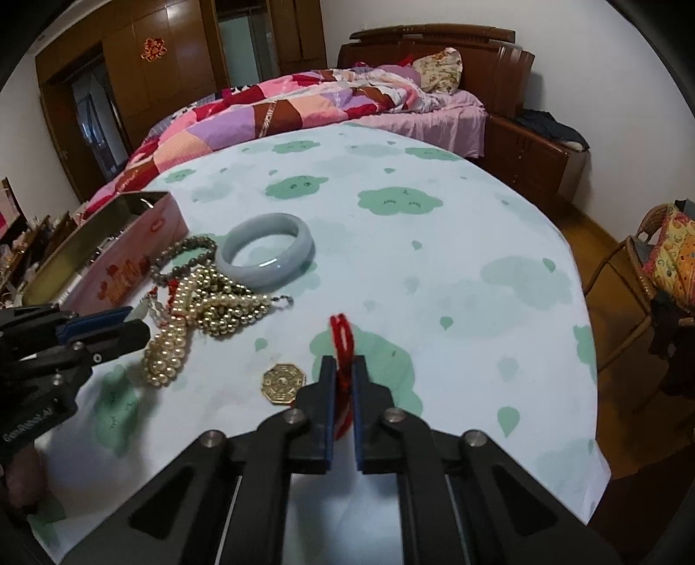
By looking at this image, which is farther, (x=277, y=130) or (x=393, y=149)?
(x=277, y=130)

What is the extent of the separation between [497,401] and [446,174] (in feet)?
0.71

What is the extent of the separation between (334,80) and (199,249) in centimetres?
152.6

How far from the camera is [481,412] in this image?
9.9 centimetres

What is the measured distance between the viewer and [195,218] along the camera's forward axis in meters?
0.25

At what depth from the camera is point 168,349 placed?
138 mm

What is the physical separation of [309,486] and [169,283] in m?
0.17

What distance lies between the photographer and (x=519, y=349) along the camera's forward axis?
0.11 meters

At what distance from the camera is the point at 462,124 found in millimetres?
1033

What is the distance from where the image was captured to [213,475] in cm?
5.3

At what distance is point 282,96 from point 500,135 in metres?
1.12

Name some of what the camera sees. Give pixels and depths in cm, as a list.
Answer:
- brass octagonal charm (283, 383): 12.5 cm
- patchwork quilt (304, 104): 85.9 cm

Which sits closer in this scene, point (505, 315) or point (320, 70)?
point (505, 315)

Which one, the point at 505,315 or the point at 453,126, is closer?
the point at 505,315

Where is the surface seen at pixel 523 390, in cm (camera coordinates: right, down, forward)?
(8.8, 4.4, 9.9)

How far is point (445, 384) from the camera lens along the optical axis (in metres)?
0.11

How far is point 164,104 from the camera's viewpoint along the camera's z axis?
1928 millimetres

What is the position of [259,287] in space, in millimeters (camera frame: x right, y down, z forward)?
(-52, -6, 168)
